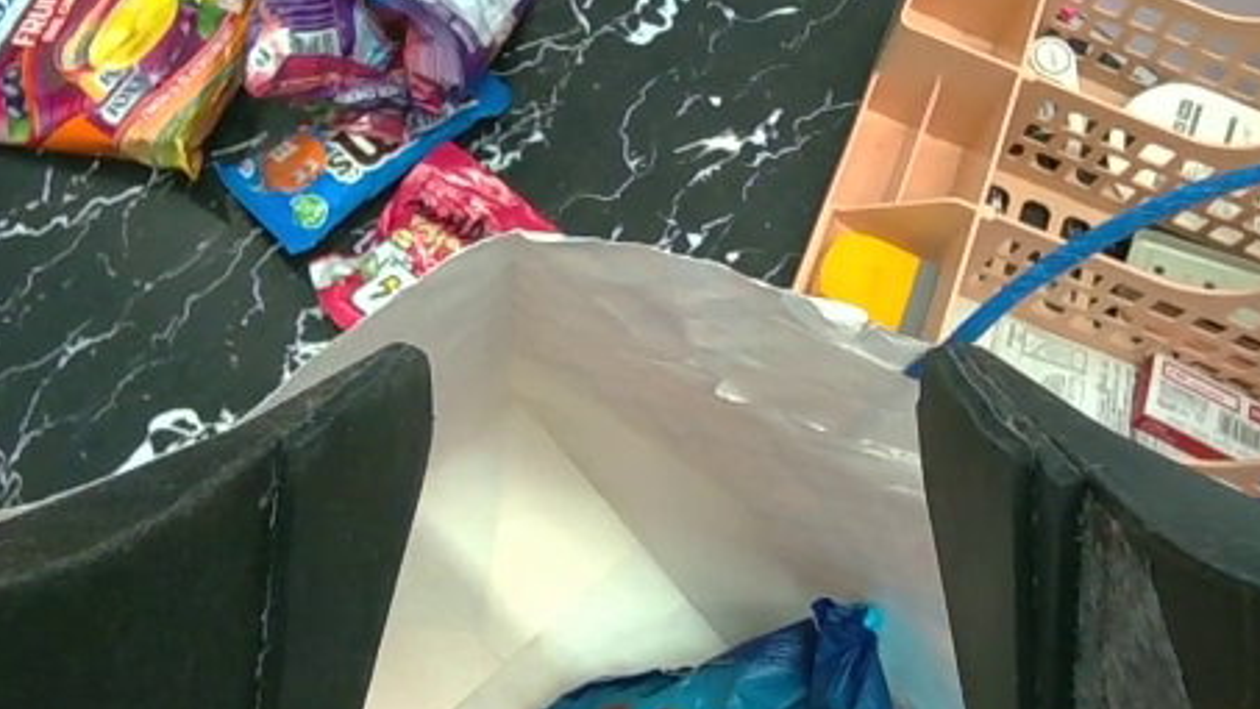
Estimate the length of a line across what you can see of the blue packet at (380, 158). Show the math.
Physical span ~ 13.1 cm
Edge pixels: (251, 211), (506, 107)
Span in pixels = sqrt((506 - 251)**2 + (211 - 107)**2) = 275 px
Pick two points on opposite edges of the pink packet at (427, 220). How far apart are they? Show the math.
Physical span ~ 9.9 cm
Edge pixels: (312, 276), (505, 184)
Span in pixels = sqrt((505 - 312)**2 + (276 - 184)**2) = 214 px
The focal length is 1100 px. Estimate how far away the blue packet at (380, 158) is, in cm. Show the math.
Depth = focal length * physical span / span in pixels = 1100 * 13.1 / 275 = 52.4 cm
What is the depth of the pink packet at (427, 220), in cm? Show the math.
Depth = focal length * physical span / span in pixels = 1100 * 9.9 / 214 = 50.9 cm
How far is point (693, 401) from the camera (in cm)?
30.5
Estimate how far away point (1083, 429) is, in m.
0.108
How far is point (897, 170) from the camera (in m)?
0.552
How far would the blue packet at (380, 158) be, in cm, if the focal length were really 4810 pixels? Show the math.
Depth = focal length * physical span / span in pixels = 4810 * 13.1 / 275 = 229.1 cm
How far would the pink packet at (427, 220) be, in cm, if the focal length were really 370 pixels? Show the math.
Depth = focal length * physical span / span in pixels = 370 * 9.9 / 214 = 17.1 cm
